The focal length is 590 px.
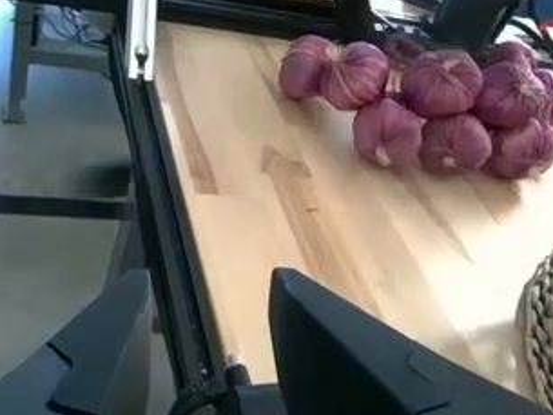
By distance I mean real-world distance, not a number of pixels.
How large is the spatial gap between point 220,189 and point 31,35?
1393 mm

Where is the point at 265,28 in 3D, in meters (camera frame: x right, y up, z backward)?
(-0.012, 0.169, -0.564)

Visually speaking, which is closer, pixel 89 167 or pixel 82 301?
pixel 82 301

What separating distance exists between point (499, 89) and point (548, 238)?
0.11m

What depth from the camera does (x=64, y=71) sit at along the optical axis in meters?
1.92

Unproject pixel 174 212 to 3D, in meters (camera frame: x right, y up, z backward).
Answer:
(-0.059, -0.003, -0.340)

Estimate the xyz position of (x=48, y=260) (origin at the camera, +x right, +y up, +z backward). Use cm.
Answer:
(-53.1, -12.3, -131.3)

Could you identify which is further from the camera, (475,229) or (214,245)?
(475,229)

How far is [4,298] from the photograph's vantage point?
1.19 m

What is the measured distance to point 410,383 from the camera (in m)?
0.07

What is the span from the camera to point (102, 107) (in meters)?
1.84

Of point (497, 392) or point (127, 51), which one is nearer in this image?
point (497, 392)

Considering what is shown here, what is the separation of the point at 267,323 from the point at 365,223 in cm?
12.3

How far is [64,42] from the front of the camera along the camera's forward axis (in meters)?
1.63

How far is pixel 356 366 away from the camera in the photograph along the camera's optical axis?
7.3 centimetres

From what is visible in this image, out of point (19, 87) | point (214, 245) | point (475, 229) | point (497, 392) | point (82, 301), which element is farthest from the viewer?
point (19, 87)

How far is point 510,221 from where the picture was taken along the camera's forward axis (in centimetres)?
45.7

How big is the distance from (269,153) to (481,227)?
0.509 ft

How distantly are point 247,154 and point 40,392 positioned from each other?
352mm

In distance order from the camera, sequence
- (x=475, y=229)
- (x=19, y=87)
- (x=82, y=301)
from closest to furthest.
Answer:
(x=475, y=229)
(x=82, y=301)
(x=19, y=87)

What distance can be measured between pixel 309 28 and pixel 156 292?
36.3 centimetres

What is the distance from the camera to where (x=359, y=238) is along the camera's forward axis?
38.1cm

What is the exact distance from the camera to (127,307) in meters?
0.09
